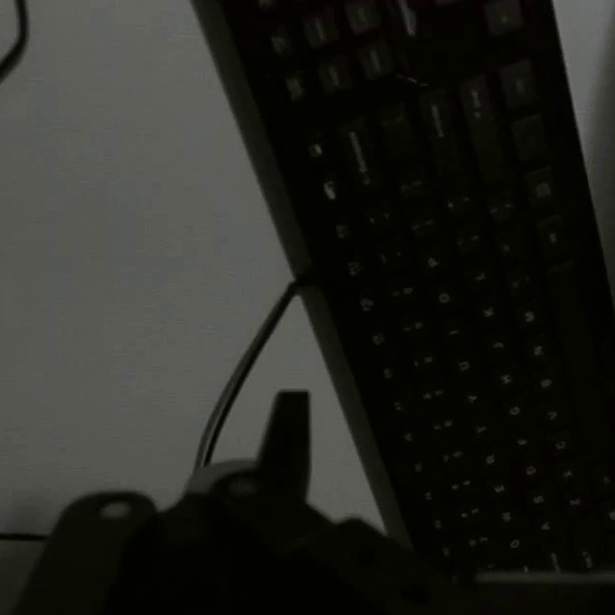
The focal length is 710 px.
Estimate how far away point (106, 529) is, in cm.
10.3
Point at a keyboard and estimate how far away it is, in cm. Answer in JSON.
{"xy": [399, 92], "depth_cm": 31.7}
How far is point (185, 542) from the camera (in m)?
0.111
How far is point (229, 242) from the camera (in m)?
0.356
